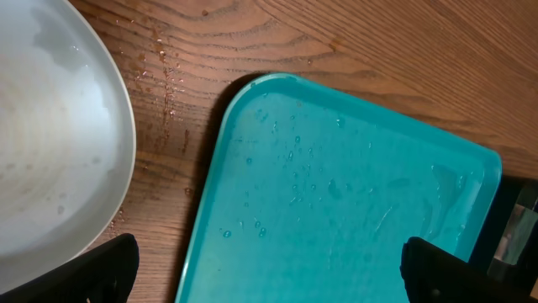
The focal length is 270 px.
Question: How far is the tray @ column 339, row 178 from the end effector fingertips? Reply in plain English.
Answer: The tray is 19.1 centimeters away.

